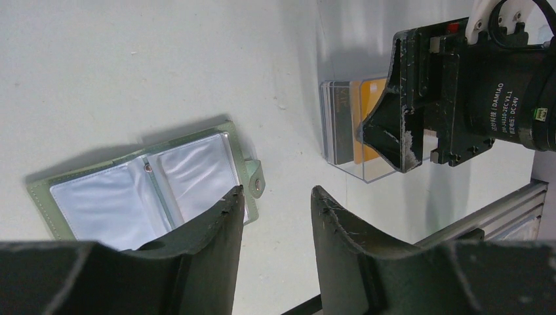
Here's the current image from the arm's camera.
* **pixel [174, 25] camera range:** 8.6in
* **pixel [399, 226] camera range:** 15.7in
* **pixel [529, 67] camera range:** 6.1in
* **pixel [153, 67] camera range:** 8.7in
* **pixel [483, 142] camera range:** 8.2in
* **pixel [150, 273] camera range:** 1.9in
